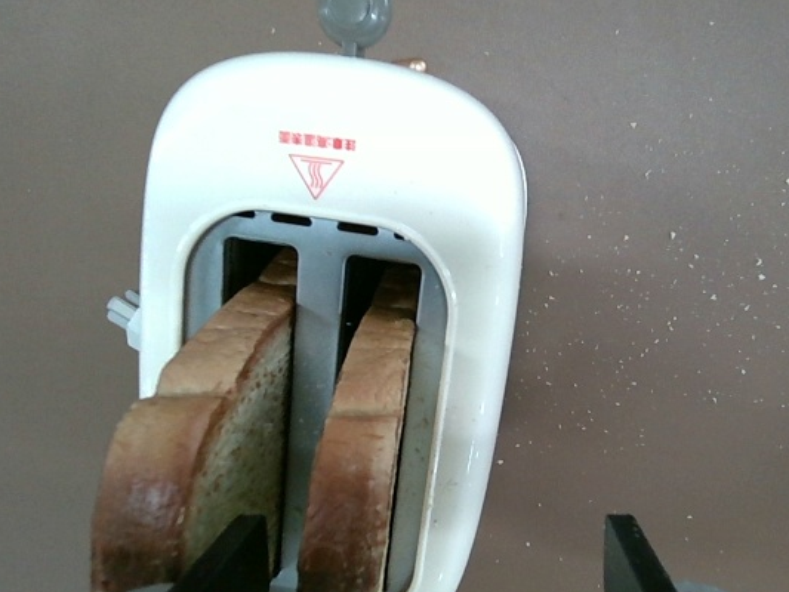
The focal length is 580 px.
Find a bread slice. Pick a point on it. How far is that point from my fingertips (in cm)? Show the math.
Where the fingertips would meet: at (438, 527), depth ≈ 16.4 cm
Bread slice: at (345, 537), depth ≈ 12.4 cm
Ahead = object depth − fingertip depth = 12.4 − 16.4 = -4.0 cm
Right of the fingertips ≈ -1.8 cm
Down from the fingertips ≈ -1.3 cm
Straight-line distance = √(ahead² + right² + down²) = √((-4.0)² + (-1.8)² + (-1.3)²) = 4.6 cm
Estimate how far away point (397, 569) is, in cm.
21.1
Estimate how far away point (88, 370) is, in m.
0.376
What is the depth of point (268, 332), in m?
0.171
